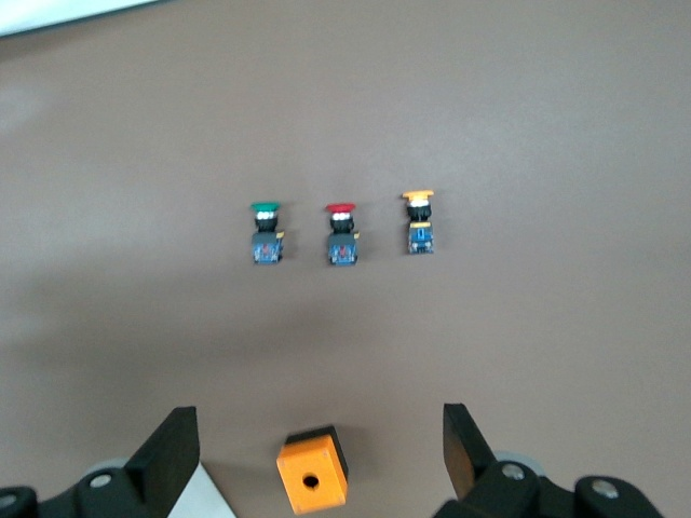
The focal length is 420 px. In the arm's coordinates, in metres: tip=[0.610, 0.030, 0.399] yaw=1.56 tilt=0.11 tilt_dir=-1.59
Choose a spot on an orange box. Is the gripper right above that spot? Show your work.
Orange box: pixel (313, 468)
Where the gripper would land: (371, 270)
Gap right in the image ≈ -0.075 m
Gap up in the image ≈ -0.253 m
Image right, in the arm's axes = (cos(yaw), sin(yaw)) = (cos(1.56), sin(1.56)) = (0.011, 1.000)
Image up, in the arm's axes = (-sin(yaw), cos(yaw)) = (-1.000, 0.011)
Move = gap right · image right + gap up · image up = -0.075 · (0.011, 1.000) + (-0.253) · (-1.000, 0.011) = (0.252, -0.078) m
Target = tip + move = (0.610, 0.030) + (0.252, -0.078) = (0.862, -0.048) m
Length of the move = √(0.252² + (-0.078)²) = 0.264 m
Lined up (within 0.02 m)? 0.264 ≥ 0.02, so no
